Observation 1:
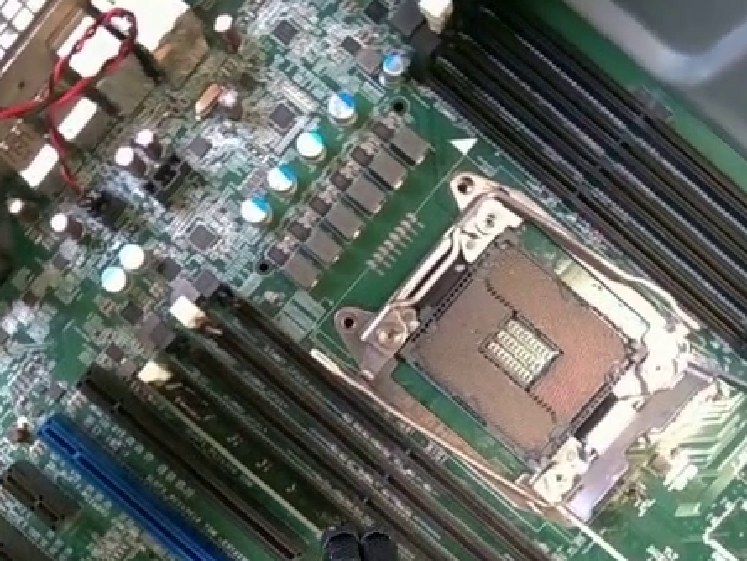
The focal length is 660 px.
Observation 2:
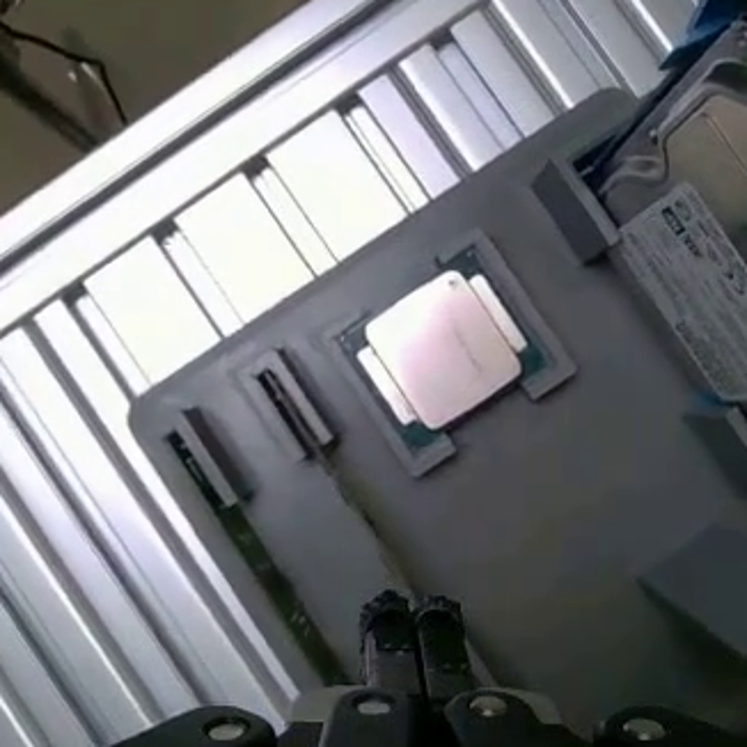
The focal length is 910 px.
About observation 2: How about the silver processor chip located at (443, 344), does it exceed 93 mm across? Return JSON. {"value": false}
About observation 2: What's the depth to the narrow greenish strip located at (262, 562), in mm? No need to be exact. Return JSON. {"value_mm": 298}
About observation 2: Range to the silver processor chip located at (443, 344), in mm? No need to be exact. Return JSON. {"value_mm": 293}
